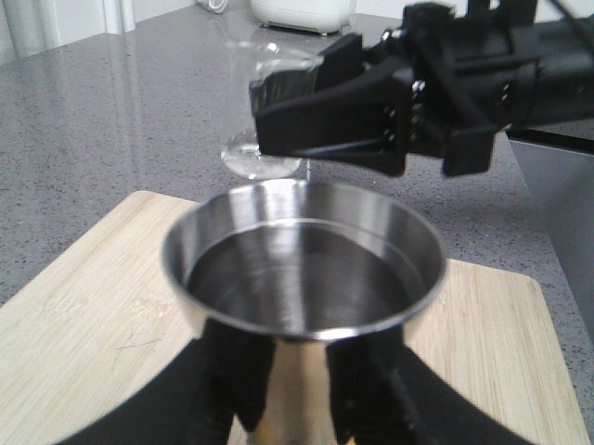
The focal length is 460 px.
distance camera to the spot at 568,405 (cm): 21
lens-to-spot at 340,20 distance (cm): 94
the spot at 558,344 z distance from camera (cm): 25
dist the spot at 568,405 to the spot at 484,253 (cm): 14
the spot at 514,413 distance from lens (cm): 21
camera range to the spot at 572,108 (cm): 25
